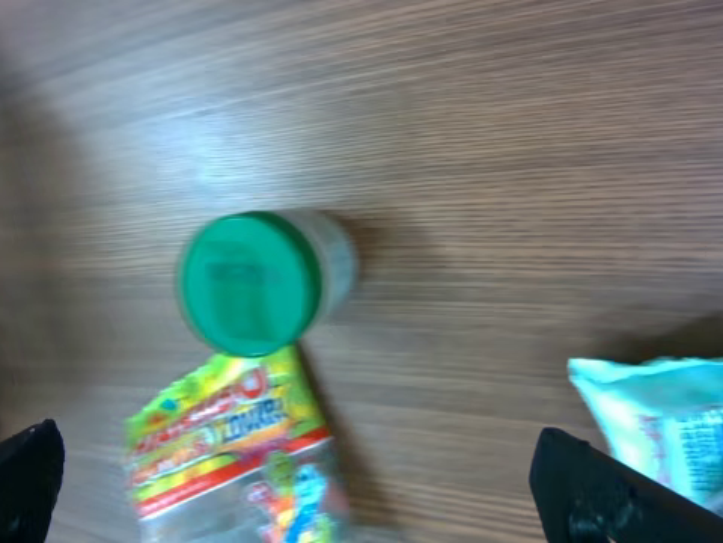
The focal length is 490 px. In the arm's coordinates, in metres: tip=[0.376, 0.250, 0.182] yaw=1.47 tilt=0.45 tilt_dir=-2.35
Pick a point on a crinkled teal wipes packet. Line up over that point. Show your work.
Crinkled teal wipes packet: at (681, 409)
Where the gripper would land: (421, 284)
Error right in the picture ≈ 0.116 m
Error up in the picture ≈ -0.041 m
Picture right, in the arm's axes = (cos(yaw), sin(yaw)) = (cos(1.47), sin(1.47)) = (0.101, 0.995)
Picture up, in the arm's axes = (-sin(yaw), cos(yaw)) = (-0.995, 0.101)
Move = error right * picture right + error up * picture up = 0.116 * (0.101, 0.995) + (-0.041) * (-0.995, 0.101) = (0.053, 0.111) m
Goal = tip + move = (0.376, 0.250) + (0.053, 0.111) = (0.429, 0.361) m
Length of the move = sqrt(0.053^2 + 0.111^2) = 0.123 m
Already lined up (within 0.02 m)? 0.123 >= 0.02, so no
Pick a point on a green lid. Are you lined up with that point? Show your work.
Green lid: at (249, 276)
Where the gripper would land: (421, 284)
Error right in the picture ≈ -0.066 m
Error up in the picture ≈ 0.012 m
Picture right, in the arm's axes = (cos(yaw), sin(yaw)) = (cos(1.47), sin(1.47)) = (0.101, 0.995)
Picture up, in the arm's axes = (-sin(yaw), cos(yaw)) = (-0.995, 0.101)
Move = error right * picture right + error up * picture up = -0.066 * (0.101, 0.995) + 0.012 * (-0.995, 0.101) = (-0.019, -0.064) m
Goal = tip + move = (0.376, 0.250) + (-0.019, -0.064) = (0.357, 0.186) m
Length of the move = sqrt((-0.019)^2 + (-0.064)^2) = 0.067 m
Lined up (within 0.02 m)? 0.067 >= 0.02, so no
